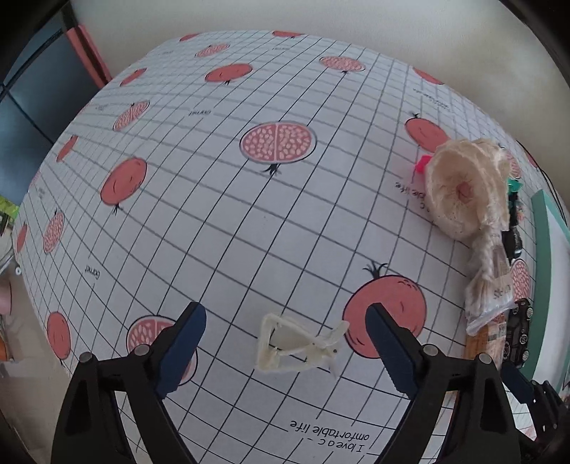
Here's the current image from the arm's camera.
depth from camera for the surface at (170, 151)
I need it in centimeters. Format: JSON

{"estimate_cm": 18.3}

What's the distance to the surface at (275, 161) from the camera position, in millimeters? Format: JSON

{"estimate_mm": 172}

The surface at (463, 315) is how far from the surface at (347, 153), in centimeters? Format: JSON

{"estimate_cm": 17.1}

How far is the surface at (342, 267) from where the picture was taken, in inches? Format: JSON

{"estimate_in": 5.7}

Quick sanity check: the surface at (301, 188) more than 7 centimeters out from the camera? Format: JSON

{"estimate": true}

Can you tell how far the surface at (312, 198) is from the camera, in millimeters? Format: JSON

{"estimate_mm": 160}

